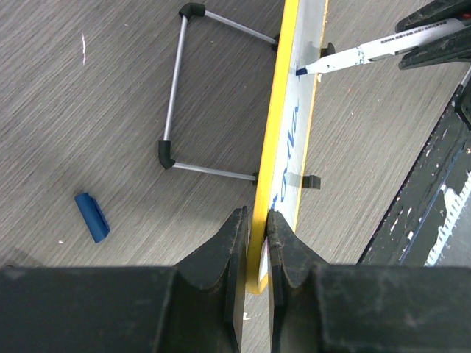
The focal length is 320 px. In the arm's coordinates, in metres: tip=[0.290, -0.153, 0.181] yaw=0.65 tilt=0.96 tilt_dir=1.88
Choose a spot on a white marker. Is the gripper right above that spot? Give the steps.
White marker: pixel (399, 43)
Where the gripper would land: (180, 199)
Offset right in the picture ~ 0.066 m
Offset up in the picture ~ 0.085 m
Picture right, in the arm's axes = (cos(yaw), sin(yaw)) = (cos(0.65), sin(0.65)) = (0.796, 0.605)
Picture up, in the arm's axes = (-sin(yaw), cos(yaw)) = (-0.605, 0.796)
Move = offset right * picture right + offset up * picture up = 0.066 * (0.796, 0.605) + 0.085 * (-0.605, 0.796) = (0.001, 0.108) m
Goal = tip + move = (0.290, -0.153) + (0.001, 0.108) = (0.291, -0.045) m
Distance to move = sqrt(0.001**2 + 0.108**2) = 0.108 m
Lined up (within 0.02 m)? 0.108 >= 0.02, so no
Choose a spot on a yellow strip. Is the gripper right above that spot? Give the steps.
Yellow strip: pixel (255, 286)
Where the gripper would land: (180, 199)
Offset right in the picture ~ -0.009 m (as if seen from straight overhead; perspective puts the point's pixel right of the landing spot)
Offset up in the picture ~ -0.026 m
Picture right, in the arm's axes = (cos(yaw), sin(yaw)) = (cos(0.65), sin(0.65)) = (0.796, 0.605)
Picture up, in the arm's axes = (-sin(yaw), cos(yaw)) = (-0.605, 0.796)
Move = offset right * picture right + offset up * picture up = -0.009 * (0.796, 0.605) + (-0.026) * (-0.605, 0.796) = (0.009, -0.026) m
Goal = tip + move = (0.290, -0.153) + (0.009, -0.026) = (0.299, -0.179) m
Distance to move = sqrt(0.009**2 + (-0.026)**2) = 0.028 m
Lined up (within 0.02 m)? 0.028 >= 0.02, so no
